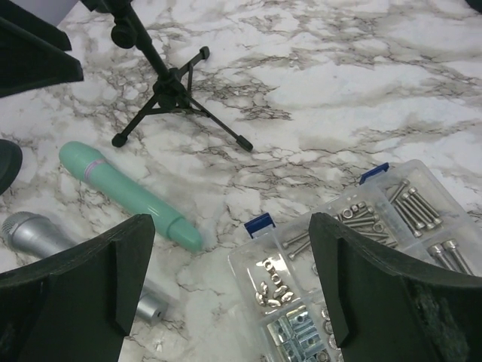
If the black tripod stand at pixel (173, 98) were picked up and set down at the silver microphone at pixel (28, 233), it would have traveled across the image to the left.
Carrying the black tripod stand at pixel (173, 98) to the green microphone at pixel (84, 161) means a horizontal move to the left in the frame.
In image terms, the vertical direction the silver microphone at pixel (28, 233) must move to reach the green microphone at pixel (84, 161) is up.
Along the image's vertical axis, the green microphone at pixel (84, 161) is displaced from the black tripod stand at pixel (173, 98) in this direction: down.
